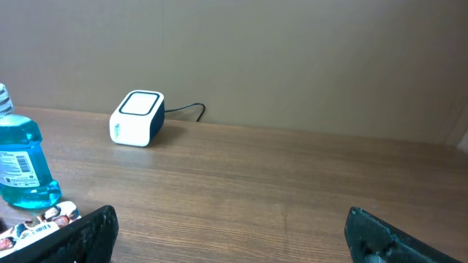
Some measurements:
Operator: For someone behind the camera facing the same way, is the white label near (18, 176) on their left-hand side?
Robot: yes
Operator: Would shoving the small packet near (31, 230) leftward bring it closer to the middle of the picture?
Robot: no
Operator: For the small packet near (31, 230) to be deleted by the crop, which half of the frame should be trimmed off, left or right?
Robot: left
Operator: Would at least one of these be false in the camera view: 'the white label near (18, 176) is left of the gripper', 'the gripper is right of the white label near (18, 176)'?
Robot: no
